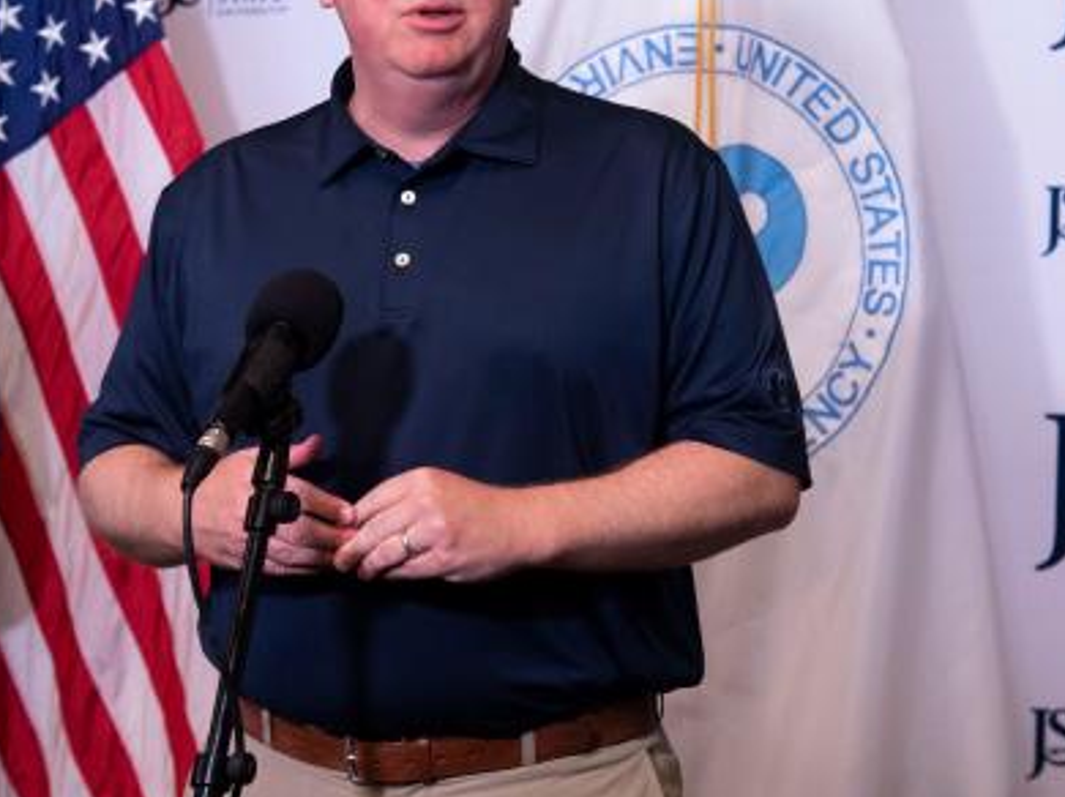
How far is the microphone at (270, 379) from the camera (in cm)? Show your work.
Opposite edges: (287, 271), (192, 489)
Physical size parallel to the image plane ≈ 17.1 cm
Size in the image = √((287 - 192)² + (489 - 271)²) = 238 px
Focal length ≈ 2240 px
Depth = focal length × physical size / size in the image = 2240 × 17.1 / 238 = 160.9 cm
